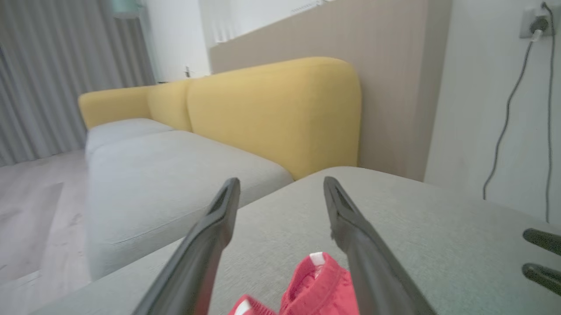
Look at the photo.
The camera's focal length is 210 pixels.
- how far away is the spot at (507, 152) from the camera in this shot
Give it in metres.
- 0.746 metres or so.
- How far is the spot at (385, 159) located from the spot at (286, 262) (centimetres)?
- About 70.4 centimetres, straight-line.
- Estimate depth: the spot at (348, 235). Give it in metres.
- About 0.076 metres from the camera.
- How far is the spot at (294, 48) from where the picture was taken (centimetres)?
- About 101.7 centimetres from the camera.
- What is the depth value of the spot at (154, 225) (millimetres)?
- It's about 477 millimetres away.
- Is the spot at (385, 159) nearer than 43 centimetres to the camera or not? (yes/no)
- No.
